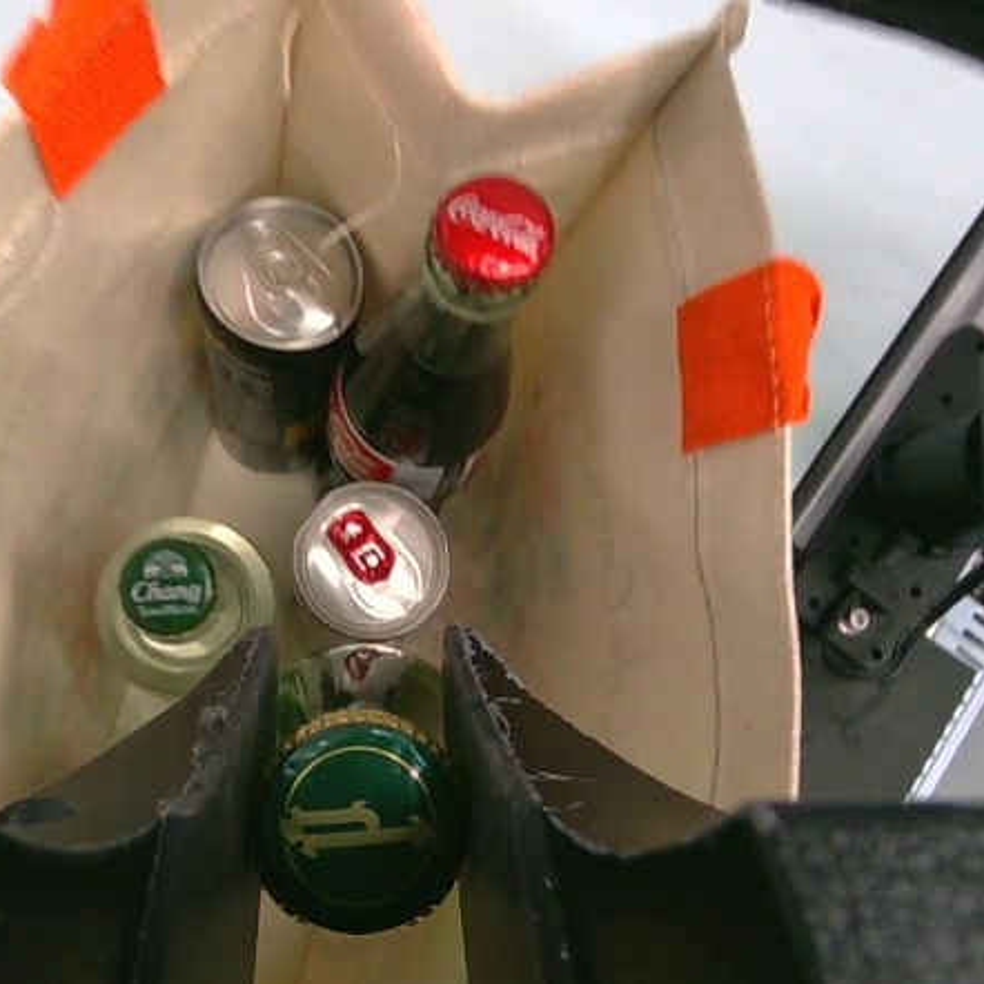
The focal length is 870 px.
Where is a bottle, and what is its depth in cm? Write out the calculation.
Position in the image: (421, 388)
Edge pixels: (377, 320), (510, 359)
Apparent span = √((510 - 377)² + (359 - 320)²) = 139 px
Actual span ≈ 4.0 cm
Distance from the camera = focal length · actual span / apparent span = 870 · 4.0 / 139 = 25.0 cm
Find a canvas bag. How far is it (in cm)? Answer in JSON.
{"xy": [16, 421], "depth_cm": 23.3}
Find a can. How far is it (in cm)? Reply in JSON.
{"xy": [279, 266], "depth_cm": 28.5}
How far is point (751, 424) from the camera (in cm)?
19.2
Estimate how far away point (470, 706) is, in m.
0.105
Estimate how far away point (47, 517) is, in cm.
27.6
